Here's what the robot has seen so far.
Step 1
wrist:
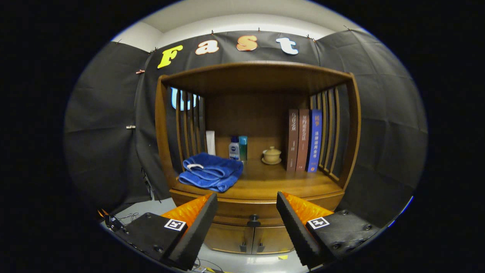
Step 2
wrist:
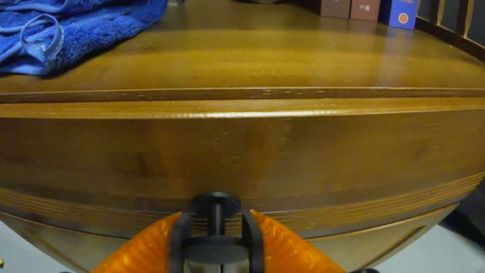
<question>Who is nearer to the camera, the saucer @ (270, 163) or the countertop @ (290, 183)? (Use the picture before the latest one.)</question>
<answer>the countertop</answer>
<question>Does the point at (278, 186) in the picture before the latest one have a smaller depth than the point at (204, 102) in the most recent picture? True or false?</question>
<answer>false</answer>
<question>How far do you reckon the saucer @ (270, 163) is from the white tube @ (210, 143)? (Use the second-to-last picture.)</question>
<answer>28.9 centimeters</answer>
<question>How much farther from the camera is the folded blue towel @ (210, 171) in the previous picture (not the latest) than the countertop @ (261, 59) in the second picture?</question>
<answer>22.7 centimeters</answer>
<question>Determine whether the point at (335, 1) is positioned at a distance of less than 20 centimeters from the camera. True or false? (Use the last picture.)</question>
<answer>false</answer>
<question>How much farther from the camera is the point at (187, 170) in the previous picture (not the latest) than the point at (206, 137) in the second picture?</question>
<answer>26.5 centimeters</answer>
